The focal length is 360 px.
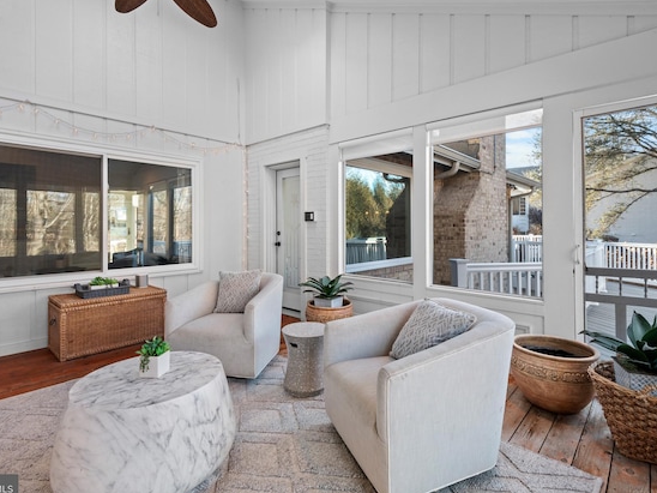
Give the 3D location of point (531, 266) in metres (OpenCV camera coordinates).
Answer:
(1.69, 0.17, 3.08)

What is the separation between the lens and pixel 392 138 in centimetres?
389

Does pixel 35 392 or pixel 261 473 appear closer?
pixel 261 473

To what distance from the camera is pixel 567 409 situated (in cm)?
231

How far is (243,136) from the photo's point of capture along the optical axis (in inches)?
209

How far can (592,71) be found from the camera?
2653mm

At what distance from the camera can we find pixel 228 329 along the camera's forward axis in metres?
2.82

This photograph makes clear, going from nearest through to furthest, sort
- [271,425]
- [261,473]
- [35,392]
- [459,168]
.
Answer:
[261,473] → [271,425] → [35,392] → [459,168]

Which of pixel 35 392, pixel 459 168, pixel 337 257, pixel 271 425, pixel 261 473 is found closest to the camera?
pixel 261 473

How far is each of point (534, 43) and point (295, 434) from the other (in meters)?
3.35

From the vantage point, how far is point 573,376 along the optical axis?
87.9 inches

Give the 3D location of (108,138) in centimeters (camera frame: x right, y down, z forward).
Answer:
(-249, -122, 403)

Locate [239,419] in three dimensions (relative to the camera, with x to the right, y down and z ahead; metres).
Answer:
(-0.57, 1.09, 2.28)

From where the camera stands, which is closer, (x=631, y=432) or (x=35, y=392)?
(x=631, y=432)

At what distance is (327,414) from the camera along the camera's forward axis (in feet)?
6.97

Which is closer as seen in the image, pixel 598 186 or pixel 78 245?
pixel 598 186

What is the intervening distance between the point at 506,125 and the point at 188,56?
155 inches

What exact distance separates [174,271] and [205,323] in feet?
6.51

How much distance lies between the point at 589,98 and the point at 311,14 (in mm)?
3197

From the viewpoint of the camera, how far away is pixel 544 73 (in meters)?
2.86

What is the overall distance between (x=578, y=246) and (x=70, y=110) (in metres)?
4.88

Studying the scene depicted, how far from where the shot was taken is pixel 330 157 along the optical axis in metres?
4.35

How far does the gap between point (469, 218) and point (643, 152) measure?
4.28 feet
